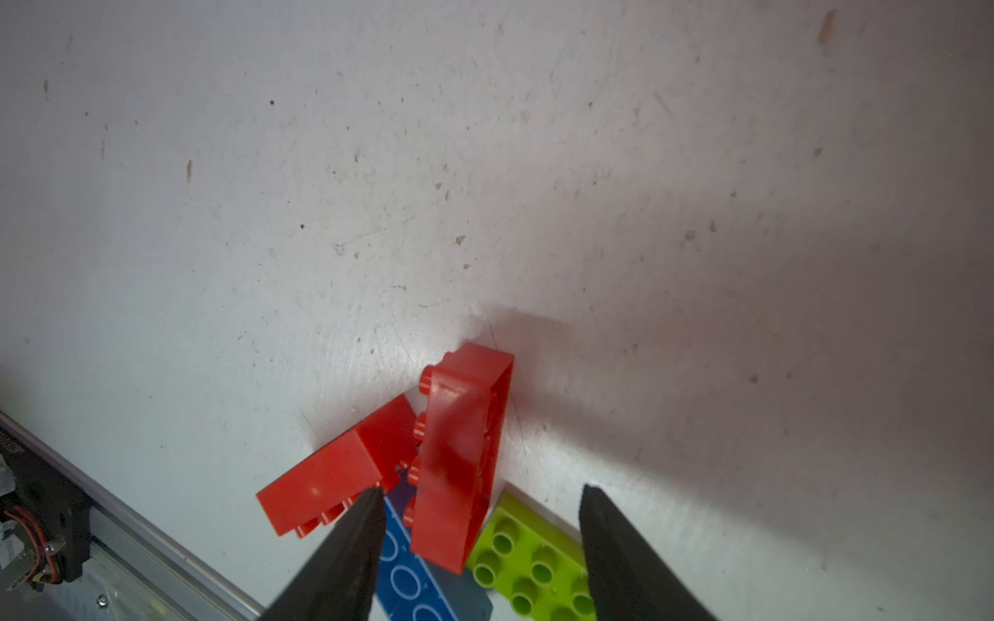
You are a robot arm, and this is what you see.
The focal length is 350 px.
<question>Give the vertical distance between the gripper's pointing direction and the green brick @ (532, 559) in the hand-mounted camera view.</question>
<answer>Down 0.043 m</answer>
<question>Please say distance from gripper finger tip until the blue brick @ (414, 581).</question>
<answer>0.065 m</answer>
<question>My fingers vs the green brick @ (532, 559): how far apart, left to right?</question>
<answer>Right 0.021 m</answer>
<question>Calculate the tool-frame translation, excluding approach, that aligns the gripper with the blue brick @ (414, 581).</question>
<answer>Left 0.023 m, down 0.060 m</answer>
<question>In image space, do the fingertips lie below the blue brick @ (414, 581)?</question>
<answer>No</answer>
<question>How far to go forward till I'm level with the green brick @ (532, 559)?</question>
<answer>0.011 m</answer>
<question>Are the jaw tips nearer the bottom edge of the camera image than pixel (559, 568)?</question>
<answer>No</answer>
